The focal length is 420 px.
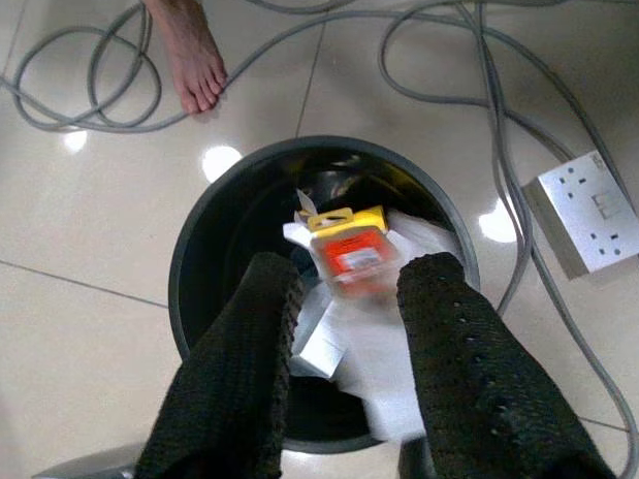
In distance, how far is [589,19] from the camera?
1.756 ft

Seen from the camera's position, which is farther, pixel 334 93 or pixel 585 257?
pixel 334 93

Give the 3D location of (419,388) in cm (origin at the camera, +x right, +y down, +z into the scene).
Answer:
(1.9, 2.8, 7.9)

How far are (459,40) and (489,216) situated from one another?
0.799 ft

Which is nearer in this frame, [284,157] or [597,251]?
[284,157]

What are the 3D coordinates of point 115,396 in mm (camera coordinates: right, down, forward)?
(-288, 222, 590)

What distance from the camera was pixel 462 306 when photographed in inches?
2.97

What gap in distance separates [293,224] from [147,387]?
0.357 metres

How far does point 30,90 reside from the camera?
0.683 meters

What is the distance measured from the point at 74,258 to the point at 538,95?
0.695 metres

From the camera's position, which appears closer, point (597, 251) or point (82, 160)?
point (597, 251)

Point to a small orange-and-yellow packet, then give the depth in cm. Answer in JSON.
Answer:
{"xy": [348, 251], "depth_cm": 35.0}

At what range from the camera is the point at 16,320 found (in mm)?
641

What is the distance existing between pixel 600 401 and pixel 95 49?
86.1 cm

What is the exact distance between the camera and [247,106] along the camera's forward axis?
1.999 ft

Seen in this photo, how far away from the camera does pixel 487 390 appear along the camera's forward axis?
0.203 ft

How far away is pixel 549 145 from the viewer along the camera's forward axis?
1.717ft

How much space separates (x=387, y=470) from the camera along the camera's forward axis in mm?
509
